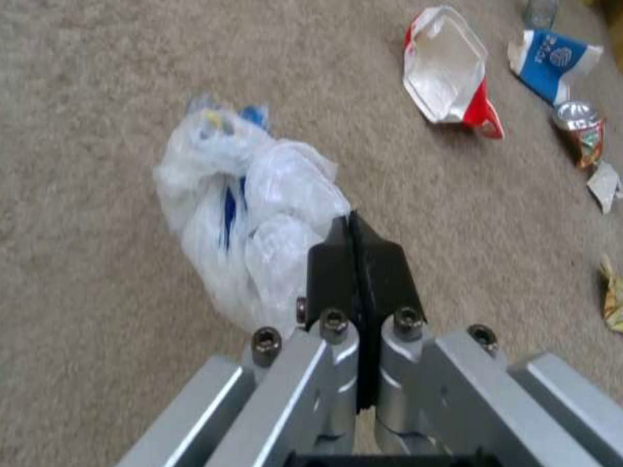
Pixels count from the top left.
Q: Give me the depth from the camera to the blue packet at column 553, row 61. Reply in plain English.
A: Looking through the camera, the blue packet at column 553, row 61 is about 52.2 cm away.
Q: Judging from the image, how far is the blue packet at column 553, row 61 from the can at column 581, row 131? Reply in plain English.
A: The blue packet at column 553, row 61 and the can at column 581, row 131 sit about 9.8 cm from each other.
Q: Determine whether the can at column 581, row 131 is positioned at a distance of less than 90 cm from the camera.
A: Yes
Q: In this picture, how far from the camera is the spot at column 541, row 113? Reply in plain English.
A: The spot at column 541, row 113 appears at a camera distance of 53.0 cm.
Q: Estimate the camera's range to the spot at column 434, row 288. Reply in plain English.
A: The picture puts the spot at column 434, row 288 at a depth of 30.4 cm.
